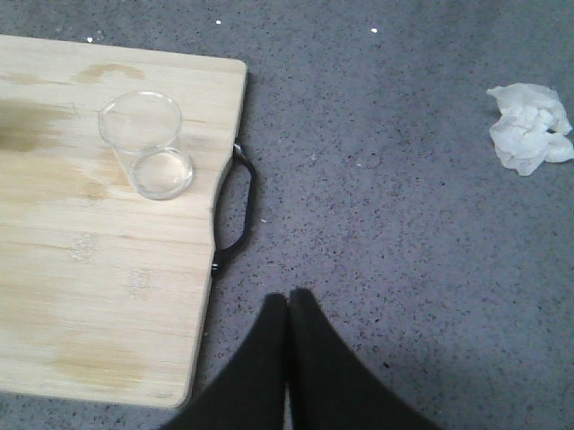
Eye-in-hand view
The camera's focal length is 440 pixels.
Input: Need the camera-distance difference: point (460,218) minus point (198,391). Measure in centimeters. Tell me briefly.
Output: 7.0 cm, approximately.
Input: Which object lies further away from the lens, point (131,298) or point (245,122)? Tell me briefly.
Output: Point (245,122), I'd say.
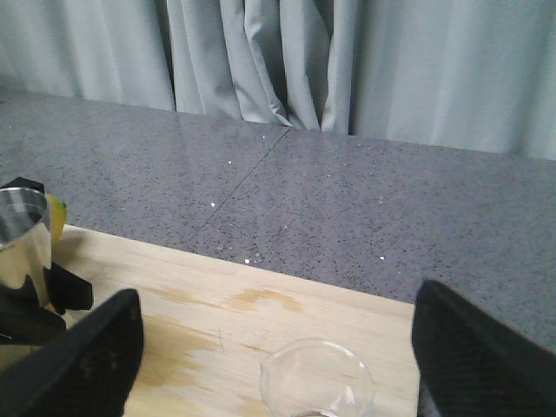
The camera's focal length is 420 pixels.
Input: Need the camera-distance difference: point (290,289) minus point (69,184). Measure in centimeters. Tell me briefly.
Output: -17.6 cm, approximately.
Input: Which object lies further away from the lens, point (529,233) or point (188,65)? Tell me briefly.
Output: Point (188,65), I'd say.
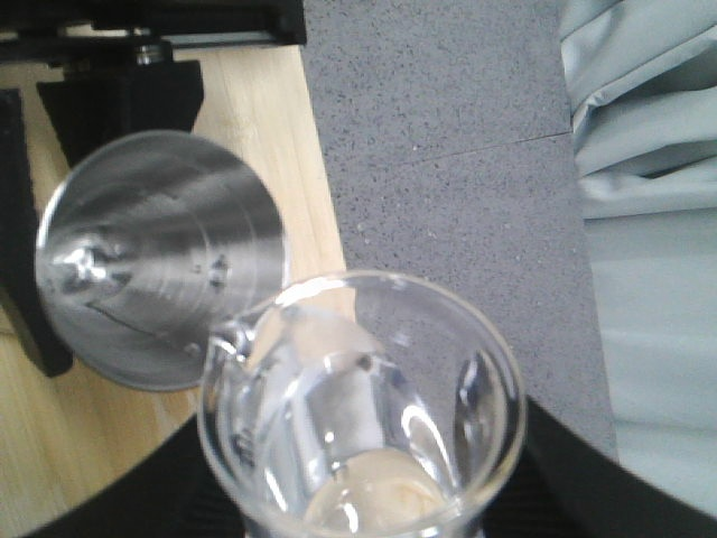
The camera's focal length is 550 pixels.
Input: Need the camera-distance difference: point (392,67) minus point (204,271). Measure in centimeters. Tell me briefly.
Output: 23.2 cm, approximately.
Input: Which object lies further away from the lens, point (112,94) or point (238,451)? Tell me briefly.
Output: Point (112,94), I'd say.
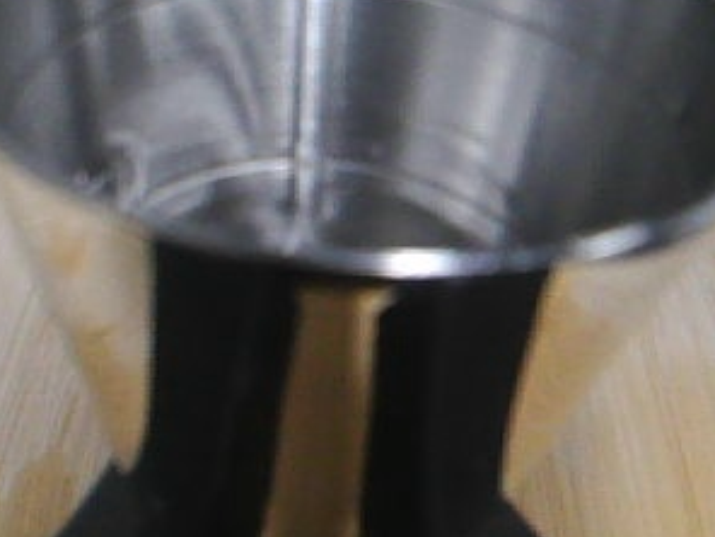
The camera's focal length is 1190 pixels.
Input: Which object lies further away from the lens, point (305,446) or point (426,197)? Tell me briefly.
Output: Point (426,197), I'd say.
